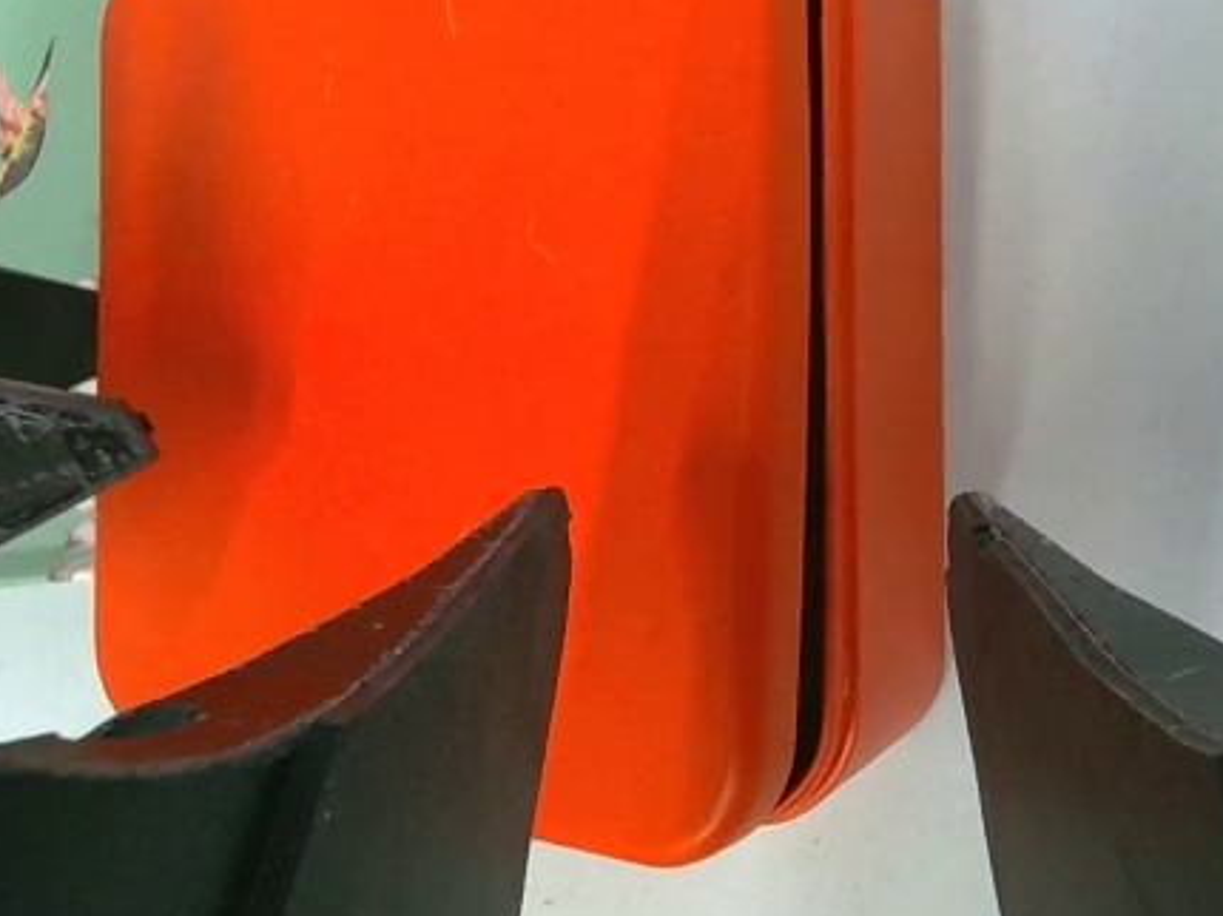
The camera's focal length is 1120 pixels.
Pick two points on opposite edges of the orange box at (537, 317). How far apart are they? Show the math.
Actual span ≈ 18.9 cm
Endpoints: (103, 317), (940, 317)
Span in pixels = 940 − 103 = 837 px
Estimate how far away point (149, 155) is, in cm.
24.8
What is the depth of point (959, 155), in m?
0.234
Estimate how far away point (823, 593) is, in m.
0.185
